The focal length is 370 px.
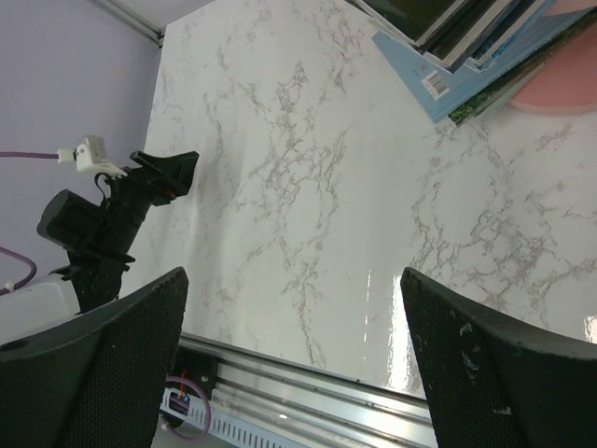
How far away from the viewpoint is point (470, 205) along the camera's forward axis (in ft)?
1.392

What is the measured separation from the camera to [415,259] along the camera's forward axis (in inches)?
17.68

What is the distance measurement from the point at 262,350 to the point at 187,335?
0.173 meters

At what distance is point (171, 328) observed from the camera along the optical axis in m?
0.128

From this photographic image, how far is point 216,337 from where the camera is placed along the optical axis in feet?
2.016

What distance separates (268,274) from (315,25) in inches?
16.80

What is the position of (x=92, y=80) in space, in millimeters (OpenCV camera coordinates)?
(-472, -334, 836)

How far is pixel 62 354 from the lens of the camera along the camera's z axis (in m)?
0.071

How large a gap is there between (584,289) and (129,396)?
16.26 inches

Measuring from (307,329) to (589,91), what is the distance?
16.64 inches

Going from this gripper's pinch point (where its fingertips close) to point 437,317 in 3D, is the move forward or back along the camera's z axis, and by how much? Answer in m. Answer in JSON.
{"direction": "back", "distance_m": 0.041}

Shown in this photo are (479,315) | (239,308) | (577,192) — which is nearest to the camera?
(479,315)

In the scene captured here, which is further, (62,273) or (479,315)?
(62,273)

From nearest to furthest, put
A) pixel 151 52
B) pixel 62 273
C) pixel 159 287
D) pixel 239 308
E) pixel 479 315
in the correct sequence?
pixel 479 315, pixel 159 287, pixel 62 273, pixel 239 308, pixel 151 52

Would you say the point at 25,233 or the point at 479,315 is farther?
the point at 25,233

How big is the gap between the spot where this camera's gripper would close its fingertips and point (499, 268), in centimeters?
33.4

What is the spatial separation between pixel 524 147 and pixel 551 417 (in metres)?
0.418

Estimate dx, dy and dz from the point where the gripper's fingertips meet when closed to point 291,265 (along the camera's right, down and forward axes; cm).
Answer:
(-0.6, 4.1, 40.5)

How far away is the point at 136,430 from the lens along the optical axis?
0.101 m

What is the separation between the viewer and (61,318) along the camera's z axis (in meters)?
0.471

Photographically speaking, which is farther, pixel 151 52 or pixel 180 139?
pixel 151 52

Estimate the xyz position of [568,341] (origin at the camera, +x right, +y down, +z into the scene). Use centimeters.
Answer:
(5.7, 2.4, 7.6)

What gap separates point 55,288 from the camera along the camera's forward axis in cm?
46.8

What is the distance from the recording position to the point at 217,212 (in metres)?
0.669

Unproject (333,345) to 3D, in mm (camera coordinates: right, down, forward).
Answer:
(50, 163, 490)

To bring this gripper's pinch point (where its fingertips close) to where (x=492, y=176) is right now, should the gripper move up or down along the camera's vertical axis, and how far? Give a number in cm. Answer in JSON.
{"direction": "up", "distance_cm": 7.6}
